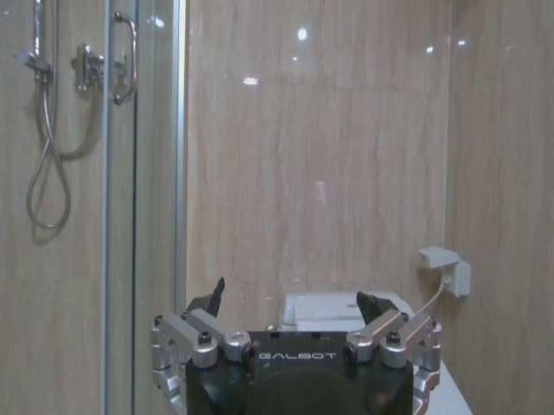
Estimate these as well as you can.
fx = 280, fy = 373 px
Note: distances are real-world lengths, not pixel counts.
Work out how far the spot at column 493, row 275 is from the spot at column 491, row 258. Close to 4.4 centimetres.
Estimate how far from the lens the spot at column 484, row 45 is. That's 101.1 centimetres.
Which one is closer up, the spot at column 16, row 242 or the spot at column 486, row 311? The spot at column 16, row 242 sits closer.
